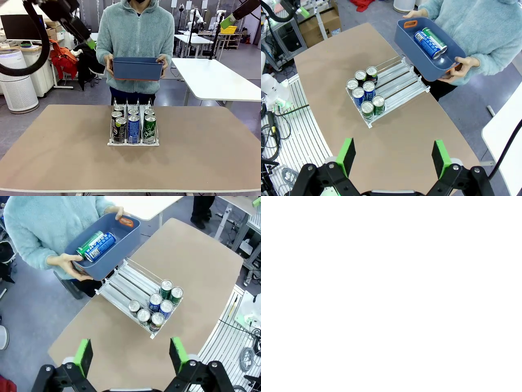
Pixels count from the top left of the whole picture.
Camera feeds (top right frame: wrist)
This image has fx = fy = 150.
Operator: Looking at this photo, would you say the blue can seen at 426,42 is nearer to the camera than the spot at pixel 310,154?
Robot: Yes.
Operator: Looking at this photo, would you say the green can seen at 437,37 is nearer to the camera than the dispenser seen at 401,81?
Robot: Yes.
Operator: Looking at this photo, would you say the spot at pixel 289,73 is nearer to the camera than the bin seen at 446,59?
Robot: No.
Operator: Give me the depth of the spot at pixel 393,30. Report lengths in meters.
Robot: It's about 2.138m away.
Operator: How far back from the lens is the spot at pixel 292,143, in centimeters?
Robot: Somewhere near 73.4cm.
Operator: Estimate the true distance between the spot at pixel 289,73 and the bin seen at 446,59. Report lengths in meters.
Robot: I'd say 2.034m.
